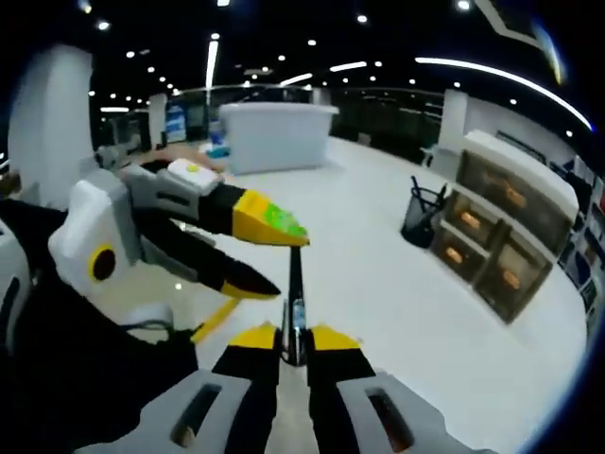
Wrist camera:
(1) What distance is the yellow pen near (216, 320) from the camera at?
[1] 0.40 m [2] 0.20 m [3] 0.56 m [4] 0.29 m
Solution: [2]
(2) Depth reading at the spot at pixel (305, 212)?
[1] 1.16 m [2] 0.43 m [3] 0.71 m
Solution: [2]
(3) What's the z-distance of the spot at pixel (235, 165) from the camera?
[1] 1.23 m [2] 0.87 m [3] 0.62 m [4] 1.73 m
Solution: [3]
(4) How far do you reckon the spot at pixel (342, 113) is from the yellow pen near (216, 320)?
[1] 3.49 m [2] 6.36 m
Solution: [2]
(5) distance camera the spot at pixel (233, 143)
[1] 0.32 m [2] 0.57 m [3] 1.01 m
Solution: [2]
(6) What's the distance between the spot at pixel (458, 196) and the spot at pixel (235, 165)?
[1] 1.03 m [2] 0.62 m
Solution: [2]
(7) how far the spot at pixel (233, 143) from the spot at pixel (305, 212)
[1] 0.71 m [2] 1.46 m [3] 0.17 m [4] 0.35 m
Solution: [4]
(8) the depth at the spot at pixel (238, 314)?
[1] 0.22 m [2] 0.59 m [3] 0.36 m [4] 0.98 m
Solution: [1]
